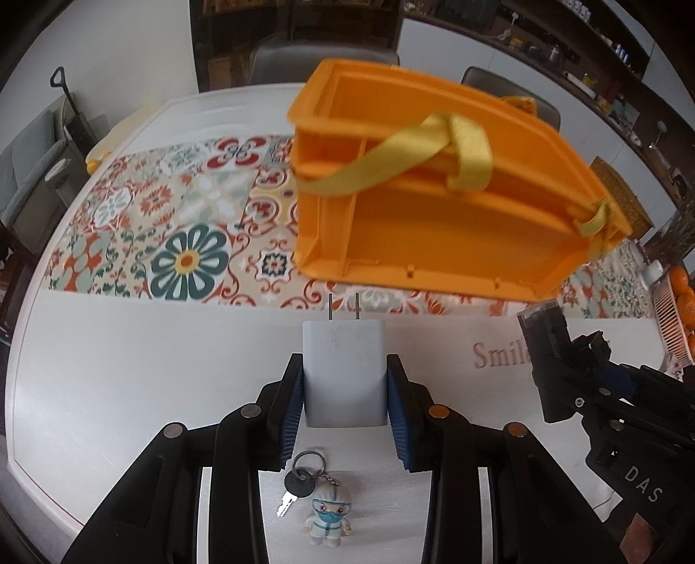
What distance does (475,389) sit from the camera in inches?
7.91

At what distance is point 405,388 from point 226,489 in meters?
0.070

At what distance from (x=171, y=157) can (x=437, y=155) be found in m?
0.409

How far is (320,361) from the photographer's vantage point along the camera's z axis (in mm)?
105

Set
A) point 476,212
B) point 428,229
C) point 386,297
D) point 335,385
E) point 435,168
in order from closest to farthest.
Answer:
point 335,385
point 435,168
point 476,212
point 428,229
point 386,297

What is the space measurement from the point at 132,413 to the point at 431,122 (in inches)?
11.74

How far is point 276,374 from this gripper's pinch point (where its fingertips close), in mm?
85

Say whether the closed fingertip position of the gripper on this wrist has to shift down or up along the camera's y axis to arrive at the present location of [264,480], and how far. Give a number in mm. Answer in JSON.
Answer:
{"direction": "down", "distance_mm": 100}

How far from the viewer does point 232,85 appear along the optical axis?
88.3cm

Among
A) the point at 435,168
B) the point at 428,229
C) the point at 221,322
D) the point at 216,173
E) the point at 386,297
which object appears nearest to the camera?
the point at 435,168

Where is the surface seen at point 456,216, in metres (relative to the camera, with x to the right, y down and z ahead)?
(0.076, -0.054, 0.166)

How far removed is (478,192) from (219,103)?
585 mm

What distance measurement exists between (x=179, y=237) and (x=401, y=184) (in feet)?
0.774

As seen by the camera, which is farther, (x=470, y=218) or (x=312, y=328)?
(x=470, y=218)

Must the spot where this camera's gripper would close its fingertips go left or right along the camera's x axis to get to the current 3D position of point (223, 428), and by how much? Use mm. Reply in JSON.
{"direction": "left", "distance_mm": 36}

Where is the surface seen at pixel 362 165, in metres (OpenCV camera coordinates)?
(0.009, -0.063, 0.118)

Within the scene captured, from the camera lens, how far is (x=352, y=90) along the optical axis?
0.218 m

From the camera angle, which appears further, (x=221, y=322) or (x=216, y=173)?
(x=216, y=173)

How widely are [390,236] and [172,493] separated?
0.636 feet

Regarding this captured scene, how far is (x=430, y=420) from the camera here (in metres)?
0.075

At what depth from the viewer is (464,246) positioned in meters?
0.197

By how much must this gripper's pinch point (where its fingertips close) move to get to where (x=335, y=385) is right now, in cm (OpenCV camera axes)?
(-0.3, 0.1, -2.8)

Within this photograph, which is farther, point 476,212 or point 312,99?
point 476,212

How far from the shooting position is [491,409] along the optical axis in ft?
0.632

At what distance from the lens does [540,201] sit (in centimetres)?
13.4

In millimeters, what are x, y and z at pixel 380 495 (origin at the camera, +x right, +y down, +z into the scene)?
(26, 148, 155)

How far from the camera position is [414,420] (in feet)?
0.249
